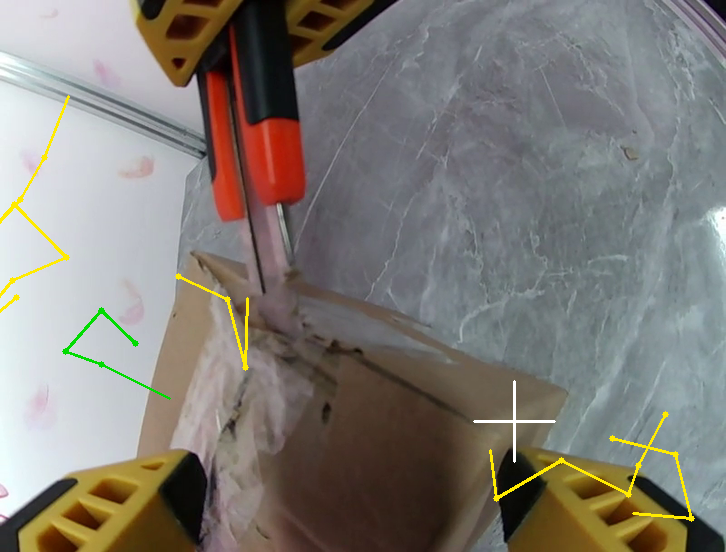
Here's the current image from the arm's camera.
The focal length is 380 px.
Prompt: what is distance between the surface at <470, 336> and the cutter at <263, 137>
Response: 7.6in.

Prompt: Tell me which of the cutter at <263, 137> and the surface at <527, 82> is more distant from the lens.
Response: The surface at <527, 82>.

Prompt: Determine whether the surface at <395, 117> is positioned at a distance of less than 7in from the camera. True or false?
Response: False.

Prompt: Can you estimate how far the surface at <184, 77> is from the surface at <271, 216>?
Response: 2.2in.

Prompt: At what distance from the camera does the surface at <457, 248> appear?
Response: 10.0in.

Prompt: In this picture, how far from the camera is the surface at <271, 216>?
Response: 3.5in.

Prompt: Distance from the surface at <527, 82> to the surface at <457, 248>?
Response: 5.7in.

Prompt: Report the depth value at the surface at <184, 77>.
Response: 3.7in.

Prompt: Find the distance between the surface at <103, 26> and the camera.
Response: 13.8in.

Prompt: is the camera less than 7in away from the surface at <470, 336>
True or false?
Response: False.

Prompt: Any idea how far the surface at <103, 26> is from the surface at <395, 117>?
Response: 18.3in.

